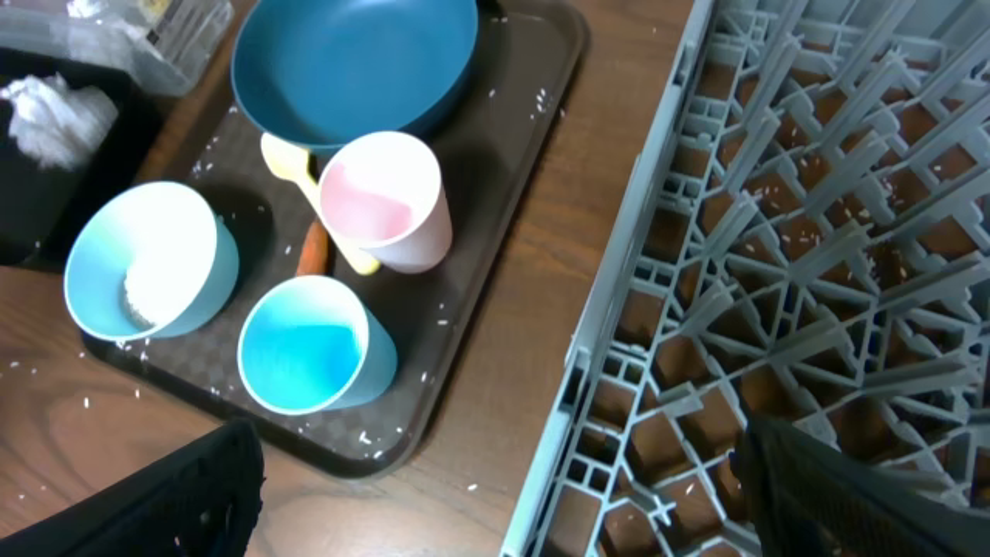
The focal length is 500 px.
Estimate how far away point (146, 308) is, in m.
0.39
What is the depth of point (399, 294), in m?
0.37
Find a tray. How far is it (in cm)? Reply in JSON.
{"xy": [359, 440], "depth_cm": 33.7}
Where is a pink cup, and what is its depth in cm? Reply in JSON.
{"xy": [382, 198], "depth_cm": 34.7}
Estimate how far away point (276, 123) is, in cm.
39.8
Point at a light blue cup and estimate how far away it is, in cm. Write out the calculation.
Position in the image: (157, 222)
Edges: (101, 210), (193, 330)
Apparent size = sqrt((193 - 101)**2 + (330 - 210)**2) = 151 px
Physical size ~ 11.6 cm
Depth = focal length * physical size / apparent size = 500 * 11.6 / 151 = 38.4 cm
